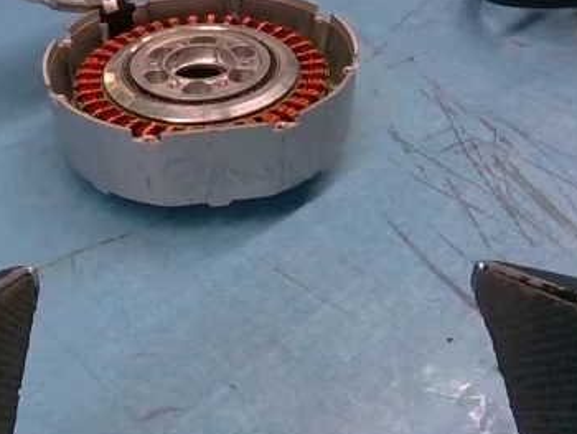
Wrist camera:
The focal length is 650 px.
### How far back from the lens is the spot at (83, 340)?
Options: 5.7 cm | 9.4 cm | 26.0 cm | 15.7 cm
15.7 cm

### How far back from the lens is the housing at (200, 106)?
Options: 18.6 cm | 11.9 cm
18.6 cm

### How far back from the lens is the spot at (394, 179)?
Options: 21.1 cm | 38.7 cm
21.1 cm

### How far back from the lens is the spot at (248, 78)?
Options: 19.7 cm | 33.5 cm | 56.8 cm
19.7 cm

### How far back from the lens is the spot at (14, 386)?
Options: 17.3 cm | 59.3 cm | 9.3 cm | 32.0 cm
9.3 cm

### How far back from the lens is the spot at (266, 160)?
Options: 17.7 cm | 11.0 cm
17.7 cm

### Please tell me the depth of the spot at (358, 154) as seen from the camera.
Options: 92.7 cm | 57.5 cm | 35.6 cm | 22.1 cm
22.1 cm

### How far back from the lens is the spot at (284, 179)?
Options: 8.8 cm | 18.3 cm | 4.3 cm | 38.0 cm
18.3 cm

